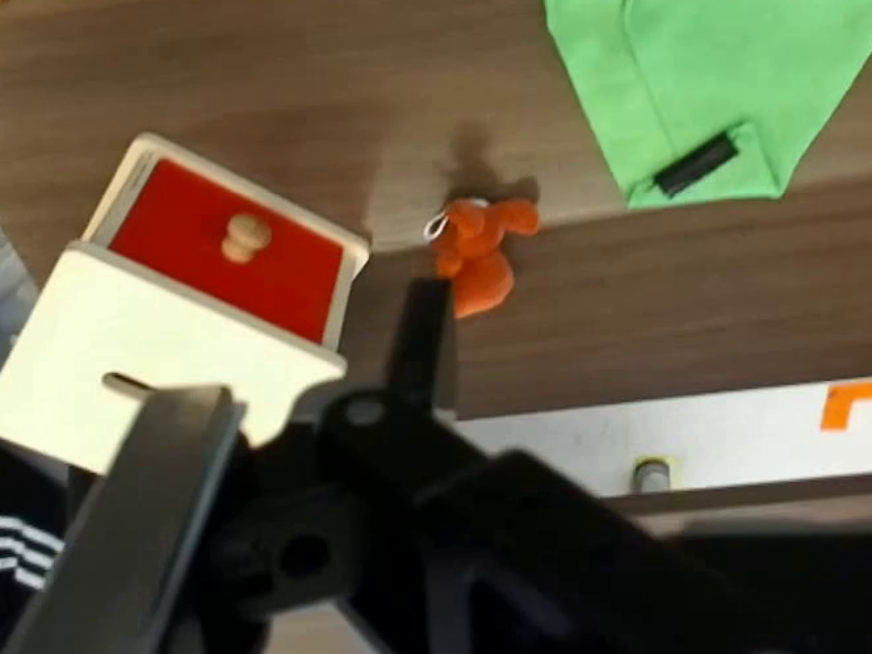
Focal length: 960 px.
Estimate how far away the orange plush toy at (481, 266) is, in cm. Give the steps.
Actual size ≈ 6.4 cm
Edge pixels: (481, 201), (481, 311)
Apparent size = 311 - 201 = 110 px
Distance = focal length × actual size / apparent size = 960 × 6.4 / 110 = 55.9 cm
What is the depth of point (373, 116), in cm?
53.0
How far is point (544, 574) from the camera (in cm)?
8.2
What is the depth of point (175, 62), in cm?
51.5
